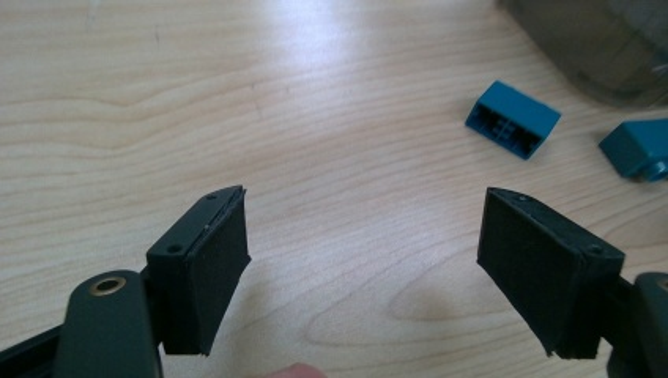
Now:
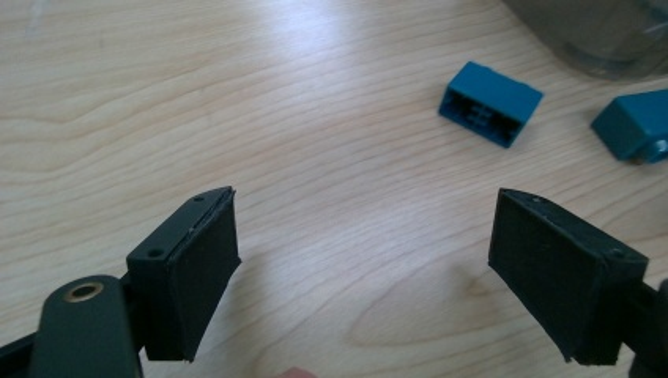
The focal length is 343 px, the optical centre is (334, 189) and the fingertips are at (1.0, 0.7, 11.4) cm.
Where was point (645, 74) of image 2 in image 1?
[647, 104]
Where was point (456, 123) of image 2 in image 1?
[480, 134]
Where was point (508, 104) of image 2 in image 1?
[530, 121]
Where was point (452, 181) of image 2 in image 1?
[477, 185]
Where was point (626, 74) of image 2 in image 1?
[631, 103]
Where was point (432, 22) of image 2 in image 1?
[459, 43]
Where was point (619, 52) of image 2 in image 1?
[626, 84]
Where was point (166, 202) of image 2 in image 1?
[221, 184]
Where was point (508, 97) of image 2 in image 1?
[531, 115]
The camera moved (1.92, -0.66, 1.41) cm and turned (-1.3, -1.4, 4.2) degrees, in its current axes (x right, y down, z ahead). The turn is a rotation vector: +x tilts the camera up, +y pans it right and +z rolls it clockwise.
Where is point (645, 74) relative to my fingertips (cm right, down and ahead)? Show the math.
In image 1: (647, 104)
Lens distortion: small, but there's too little parallax to triangulate reliably
Depth: about 14.2 cm
Right of the camera = (x - centre x) * depth / focal length = (645 - 334) * 14.2 / 343 = 12.9 cm
Down from the camera = (y - centre y) * depth / focal length = (74 - 189) * 14.2 / 343 = -4.8 cm
From the fingertips = (right, down, depth) - fingertips = (12.9, -4.8, 14.2) - (1.0, 0.7, 11.4) = (11.9, -5.5, 2.8) cm
Is that point where the fingertips would close? no
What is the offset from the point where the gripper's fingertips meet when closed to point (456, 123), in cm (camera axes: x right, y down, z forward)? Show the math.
In image 1: (480, 134)
Lens distortion: small
Without the rotation = (480, 134) rotated by (1.3, 1.4, -4.2) degrees = (486, 114)
Parallax in x = 486 - 456 = 30 px
Pixels from centre = 486 - 334 = 152 px
Depth = (focal length * move right - pixels from centre * move ahead) / parallax = (343 * 1.92 - 152 * 1.41) / 30 = (658.56 - 214.32) / 30 = 444.24 / 30 = 14.8 cm
Right of the camera = (x - centre x) * depth / focal length = (456 - 334) * 14.8 / 343 = 5.3 cm
Down from the camera = (y - centre y) * depth / focal length = (123 - 189) * 14.8 / 343 = -2.8 cm
From the fingertips = (right, down, depth) - fingertips = (5.3, -2.8, 14.8) - (1.0, 0.7, 11.4) = (4.3, -3.5, 3.4) cm
Is that point where the fingertips would close? no
